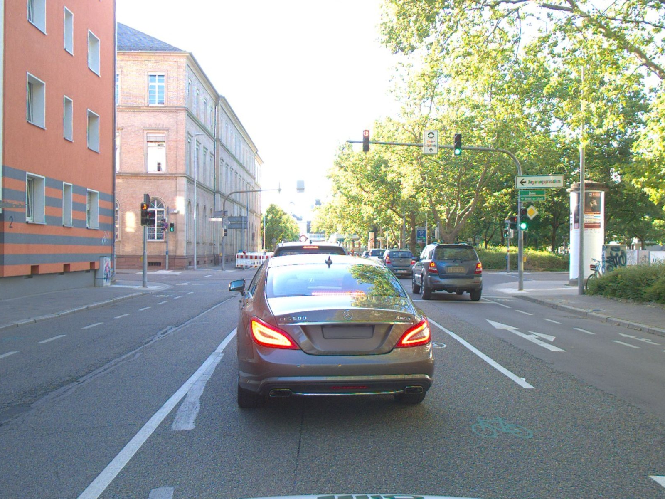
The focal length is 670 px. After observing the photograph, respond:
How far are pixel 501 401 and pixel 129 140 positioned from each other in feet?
135

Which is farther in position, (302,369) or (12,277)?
(12,277)

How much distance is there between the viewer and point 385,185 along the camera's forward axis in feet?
220

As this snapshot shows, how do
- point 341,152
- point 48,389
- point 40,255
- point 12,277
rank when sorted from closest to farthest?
point 48,389, point 12,277, point 40,255, point 341,152

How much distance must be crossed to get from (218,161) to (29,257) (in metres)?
38.1

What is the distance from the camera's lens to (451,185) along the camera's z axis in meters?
47.8

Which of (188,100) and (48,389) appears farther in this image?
(188,100)

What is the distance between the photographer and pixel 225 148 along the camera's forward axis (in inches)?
2377

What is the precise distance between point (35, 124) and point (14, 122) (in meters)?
2.11

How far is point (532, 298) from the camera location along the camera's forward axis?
72.4 feet

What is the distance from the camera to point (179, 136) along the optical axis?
4408 centimetres

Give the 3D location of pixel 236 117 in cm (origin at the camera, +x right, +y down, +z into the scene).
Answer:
(-922, -1206, 6416)

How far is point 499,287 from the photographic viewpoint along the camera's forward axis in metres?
28.2

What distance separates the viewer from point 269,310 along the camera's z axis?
572cm

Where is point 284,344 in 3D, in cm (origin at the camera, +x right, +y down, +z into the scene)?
(-41, 76, 567)

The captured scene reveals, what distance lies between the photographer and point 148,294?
76.9 ft

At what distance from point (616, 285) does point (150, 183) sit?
1256 inches

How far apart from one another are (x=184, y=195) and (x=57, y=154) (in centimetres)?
2276

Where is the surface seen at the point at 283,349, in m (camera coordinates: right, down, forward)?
(-0.41, 0.79, 5.61)

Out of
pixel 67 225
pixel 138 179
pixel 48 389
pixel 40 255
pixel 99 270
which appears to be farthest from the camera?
pixel 138 179

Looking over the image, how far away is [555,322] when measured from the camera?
15057mm

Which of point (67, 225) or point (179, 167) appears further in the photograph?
point (179, 167)

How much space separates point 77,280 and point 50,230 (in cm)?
320
